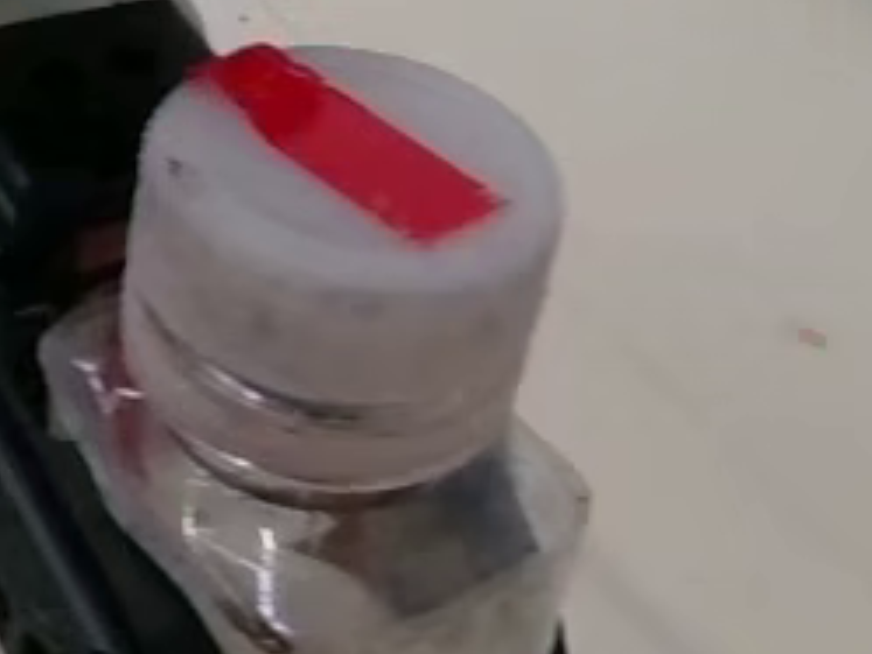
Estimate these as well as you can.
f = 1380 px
**Question:** Sweeping a ruler's edge top-to-bottom across the picture, which object does it meet first, the white cap at (344, 211) or the bottle at (285, 403)?
**Answer:** the white cap

**Question:** If this photo were flipped upside down, would the white cap at (344, 211) appear above the bottle at (285, 403)?
**Answer:** no

